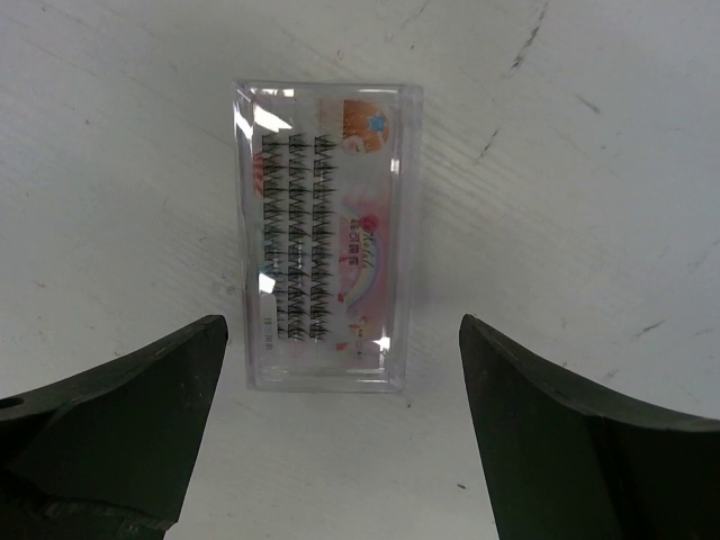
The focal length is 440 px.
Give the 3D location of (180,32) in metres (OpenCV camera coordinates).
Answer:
(-0.062, -0.084, 0.150)

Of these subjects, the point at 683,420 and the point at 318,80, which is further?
the point at 318,80

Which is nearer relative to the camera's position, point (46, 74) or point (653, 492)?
point (653, 492)

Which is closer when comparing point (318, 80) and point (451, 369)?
point (318, 80)

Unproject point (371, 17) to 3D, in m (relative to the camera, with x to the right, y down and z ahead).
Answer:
(0.004, -0.089, 0.150)

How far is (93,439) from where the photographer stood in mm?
77

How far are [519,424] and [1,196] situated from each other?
0.634ft

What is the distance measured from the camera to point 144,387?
0.095 metres

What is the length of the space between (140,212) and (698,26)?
213 millimetres

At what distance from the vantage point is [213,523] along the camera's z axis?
0.211 meters

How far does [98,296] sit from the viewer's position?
0.579 ft

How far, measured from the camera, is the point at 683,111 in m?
0.162

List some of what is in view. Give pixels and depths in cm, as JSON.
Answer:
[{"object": "packet", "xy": [323, 267], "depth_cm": 17.5}]

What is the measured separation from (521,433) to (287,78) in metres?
0.135

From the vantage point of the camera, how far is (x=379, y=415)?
19.6 cm

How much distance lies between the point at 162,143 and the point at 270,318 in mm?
78

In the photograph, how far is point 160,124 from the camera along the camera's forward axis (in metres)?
0.158

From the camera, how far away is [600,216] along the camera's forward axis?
17.2cm
